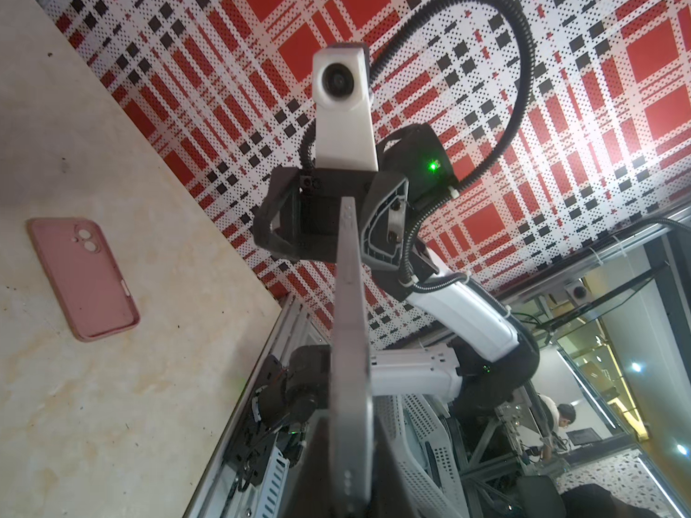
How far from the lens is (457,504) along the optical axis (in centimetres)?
84.6

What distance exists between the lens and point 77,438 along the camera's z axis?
0.314 m

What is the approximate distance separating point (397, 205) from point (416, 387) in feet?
1.079

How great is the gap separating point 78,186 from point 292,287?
455mm

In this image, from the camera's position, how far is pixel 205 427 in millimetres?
431

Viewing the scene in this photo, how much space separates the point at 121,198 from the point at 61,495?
36.8 centimetres

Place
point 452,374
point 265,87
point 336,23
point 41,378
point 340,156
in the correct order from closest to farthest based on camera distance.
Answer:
point 340,156, point 41,378, point 452,374, point 336,23, point 265,87

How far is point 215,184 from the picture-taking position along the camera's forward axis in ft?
2.310

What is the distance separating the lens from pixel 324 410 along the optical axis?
1.496ft

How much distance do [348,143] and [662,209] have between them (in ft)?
2.550

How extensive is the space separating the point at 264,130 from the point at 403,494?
68.0 cm

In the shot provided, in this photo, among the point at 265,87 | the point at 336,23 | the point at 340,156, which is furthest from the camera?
the point at 265,87

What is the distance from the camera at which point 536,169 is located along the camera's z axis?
63.5 cm

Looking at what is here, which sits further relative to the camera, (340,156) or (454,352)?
(454,352)

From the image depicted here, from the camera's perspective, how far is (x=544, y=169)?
2.075 ft

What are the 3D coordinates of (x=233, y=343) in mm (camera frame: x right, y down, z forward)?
(-195, 138, 548)

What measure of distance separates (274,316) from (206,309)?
17.9 centimetres

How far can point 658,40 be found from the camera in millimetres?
535

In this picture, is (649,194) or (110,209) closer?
(110,209)

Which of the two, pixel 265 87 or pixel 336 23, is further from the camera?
pixel 265 87

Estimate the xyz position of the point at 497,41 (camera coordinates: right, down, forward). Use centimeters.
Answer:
(27.3, -36.5, 55.5)

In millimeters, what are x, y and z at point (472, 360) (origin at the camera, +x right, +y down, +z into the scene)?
(188, 140, 463)

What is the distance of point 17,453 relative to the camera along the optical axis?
0.274 metres
